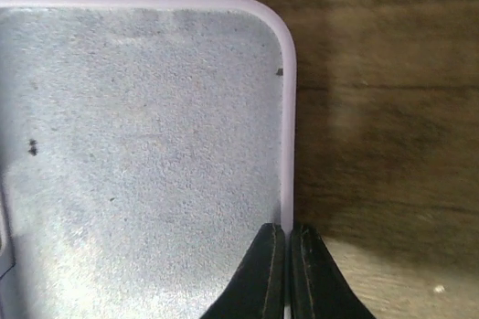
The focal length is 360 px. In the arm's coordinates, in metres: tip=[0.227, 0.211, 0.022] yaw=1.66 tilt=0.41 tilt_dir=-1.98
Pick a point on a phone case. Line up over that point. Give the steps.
Phone case: pixel (146, 163)
Where the gripper would land: (287, 245)
Gap right in the picture ≈ -0.049 m
Gap up in the picture ≈ 0.015 m
Picture right, in the arm's axes = (cos(yaw), sin(yaw)) = (cos(1.66), sin(1.66)) = (-0.089, 0.996)
Picture up, in the arm's axes = (-sin(yaw), cos(yaw)) = (-0.996, -0.089)
Move = gap right * picture right + gap up * picture up = -0.049 * (-0.089, 0.996) + 0.015 * (-0.996, -0.089) = (-0.011, -0.050) m
Goal = tip + move = (0.227, 0.211) + (-0.011, -0.050) = (0.216, 0.161) m
Distance to move = sqrt((-0.011)^2 + (-0.050)^2) = 0.051 m
Lined up already (within 0.02 m)? 0.051 >= 0.02, so no
